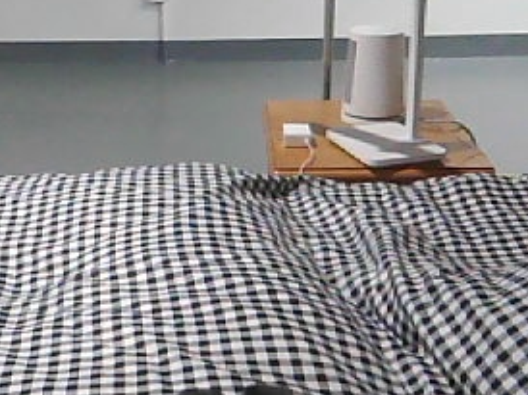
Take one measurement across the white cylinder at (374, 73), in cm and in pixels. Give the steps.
Actual size ≈ 18.5 cm
Edges: (373, 119), (377, 27)
Apparent size = √((377 − 373)² + (119 − 27)²) = 92 px
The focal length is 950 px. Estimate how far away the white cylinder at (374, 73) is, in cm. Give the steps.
Distance = focal length × actual size / apparent size = 950 × 18.5 / 92 = 191.0 cm
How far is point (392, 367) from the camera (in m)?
0.983
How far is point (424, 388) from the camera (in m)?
0.939
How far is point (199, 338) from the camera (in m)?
0.936
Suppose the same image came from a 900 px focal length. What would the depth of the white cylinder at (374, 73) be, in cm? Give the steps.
Distance = focal length × actual size / apparent size = 900 × 18.5 / 92 = 181.0 cm
